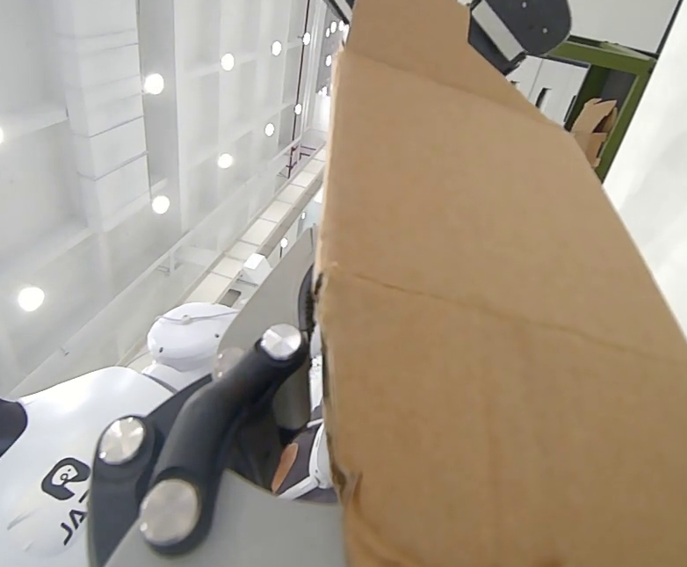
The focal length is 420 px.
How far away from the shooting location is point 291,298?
0.099 meters

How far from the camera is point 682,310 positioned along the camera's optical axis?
1.177 feet

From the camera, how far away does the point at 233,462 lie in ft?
0.237

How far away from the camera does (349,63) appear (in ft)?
0.323

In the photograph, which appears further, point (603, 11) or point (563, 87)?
point (603, 11)

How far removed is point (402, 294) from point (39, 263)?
5.274 metres

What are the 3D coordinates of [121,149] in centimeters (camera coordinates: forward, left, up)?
(470.9, 265.7, 157.0)

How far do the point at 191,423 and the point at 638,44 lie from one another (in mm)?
1759

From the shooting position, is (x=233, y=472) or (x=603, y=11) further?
(x=603, y=11)

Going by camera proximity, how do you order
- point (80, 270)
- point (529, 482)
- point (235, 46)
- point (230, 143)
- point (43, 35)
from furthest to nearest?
1. point (230, 143)
2. point (235, 46)
3. point (80, 270)
4. point (43, 35)
5. point (529, 482)

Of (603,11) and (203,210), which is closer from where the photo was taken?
(603,11)

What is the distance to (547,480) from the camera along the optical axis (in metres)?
0.066

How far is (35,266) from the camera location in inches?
166.62

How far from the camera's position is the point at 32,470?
35.1cm

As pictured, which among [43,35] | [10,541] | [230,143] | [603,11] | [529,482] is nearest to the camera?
[529,482]

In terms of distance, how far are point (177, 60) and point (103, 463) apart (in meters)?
5.806

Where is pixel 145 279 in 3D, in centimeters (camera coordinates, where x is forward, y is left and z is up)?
(549.0, 263.7, 6.2)

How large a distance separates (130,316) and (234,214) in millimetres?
2255

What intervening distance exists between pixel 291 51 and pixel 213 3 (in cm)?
214.4

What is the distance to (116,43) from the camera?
4.209 meters

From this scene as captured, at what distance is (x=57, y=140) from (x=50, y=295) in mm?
1686

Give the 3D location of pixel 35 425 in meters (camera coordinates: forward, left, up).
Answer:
(0.393, 0.286, -0.131)

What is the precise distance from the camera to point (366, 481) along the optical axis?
62mm
